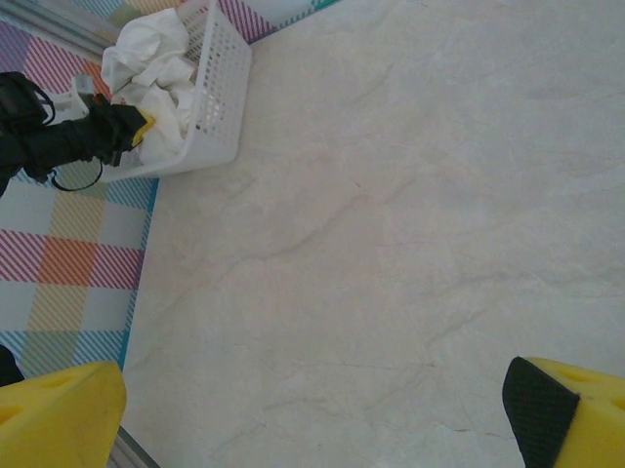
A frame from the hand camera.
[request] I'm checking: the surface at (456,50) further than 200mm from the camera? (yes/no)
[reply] Yes.
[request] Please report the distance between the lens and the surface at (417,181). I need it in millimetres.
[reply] 377mm.
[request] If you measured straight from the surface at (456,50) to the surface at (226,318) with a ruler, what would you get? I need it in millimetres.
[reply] 436mm.
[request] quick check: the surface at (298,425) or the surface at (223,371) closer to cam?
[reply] The surface at (298,425).
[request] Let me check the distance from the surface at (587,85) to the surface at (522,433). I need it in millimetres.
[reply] 307mm.
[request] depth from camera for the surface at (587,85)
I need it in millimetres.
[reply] 290mm.
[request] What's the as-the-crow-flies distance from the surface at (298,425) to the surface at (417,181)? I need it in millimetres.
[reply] 294mm.
